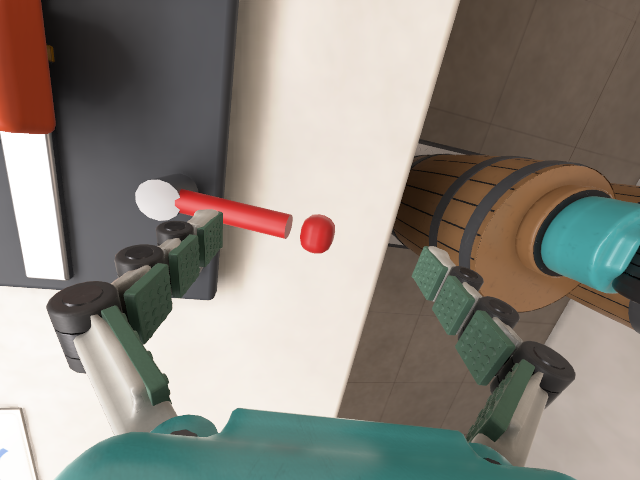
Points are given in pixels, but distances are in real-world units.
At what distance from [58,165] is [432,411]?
2.41m

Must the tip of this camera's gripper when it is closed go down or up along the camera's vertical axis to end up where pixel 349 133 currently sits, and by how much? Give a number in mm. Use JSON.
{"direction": "up", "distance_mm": 137}

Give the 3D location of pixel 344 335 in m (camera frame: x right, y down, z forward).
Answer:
(0.041, 0.161, 0.426)

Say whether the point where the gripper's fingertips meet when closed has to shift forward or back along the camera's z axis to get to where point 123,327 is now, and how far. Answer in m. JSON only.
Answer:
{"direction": "back", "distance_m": 0.084}

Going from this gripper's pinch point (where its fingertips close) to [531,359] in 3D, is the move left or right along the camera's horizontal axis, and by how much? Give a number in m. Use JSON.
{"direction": "right", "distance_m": 0.066}

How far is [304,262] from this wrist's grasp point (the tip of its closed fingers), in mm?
221

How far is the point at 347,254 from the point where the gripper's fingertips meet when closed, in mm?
229

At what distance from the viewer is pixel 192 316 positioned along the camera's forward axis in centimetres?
36.7

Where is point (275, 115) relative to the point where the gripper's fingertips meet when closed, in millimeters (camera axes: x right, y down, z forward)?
(-54, -150, 147)

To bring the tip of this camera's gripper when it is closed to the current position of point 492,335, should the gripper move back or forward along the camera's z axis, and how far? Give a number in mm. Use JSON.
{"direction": "back", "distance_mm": 57}

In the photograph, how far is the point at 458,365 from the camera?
1.77 meters

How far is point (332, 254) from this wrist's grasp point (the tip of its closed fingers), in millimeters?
222

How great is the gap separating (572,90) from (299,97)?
166.2cm

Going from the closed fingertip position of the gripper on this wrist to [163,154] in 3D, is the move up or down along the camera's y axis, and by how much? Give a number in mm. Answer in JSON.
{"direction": "up", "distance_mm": 91}

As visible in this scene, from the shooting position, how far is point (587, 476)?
5.036ft

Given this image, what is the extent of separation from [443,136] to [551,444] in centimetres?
220.3

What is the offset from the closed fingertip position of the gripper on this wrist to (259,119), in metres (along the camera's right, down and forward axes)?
(-0.073, -0.144, 0.146)

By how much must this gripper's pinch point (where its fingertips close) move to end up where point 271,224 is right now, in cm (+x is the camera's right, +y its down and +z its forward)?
(-4.2, -1.6, 6.0)

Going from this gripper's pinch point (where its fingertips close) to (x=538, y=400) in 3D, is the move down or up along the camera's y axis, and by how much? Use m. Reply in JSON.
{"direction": "down", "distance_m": 0.045}

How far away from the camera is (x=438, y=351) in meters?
1.69
